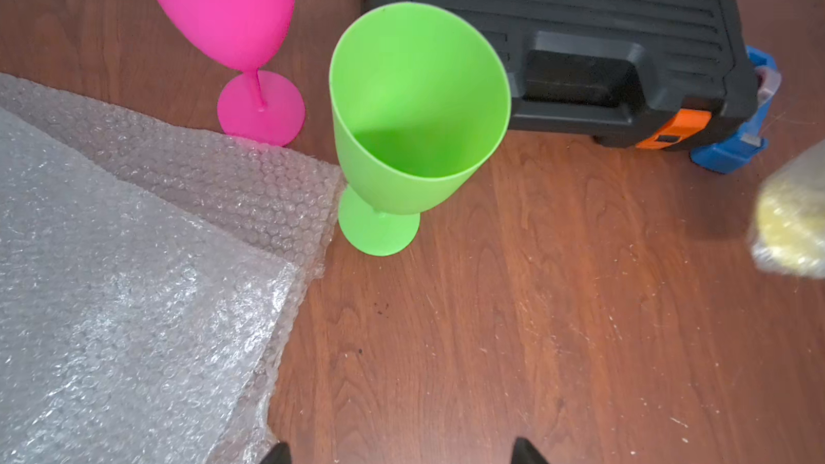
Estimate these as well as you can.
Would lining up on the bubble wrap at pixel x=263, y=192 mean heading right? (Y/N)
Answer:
N
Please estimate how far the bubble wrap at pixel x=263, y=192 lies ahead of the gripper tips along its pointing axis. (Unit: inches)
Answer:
8.5 in forward.
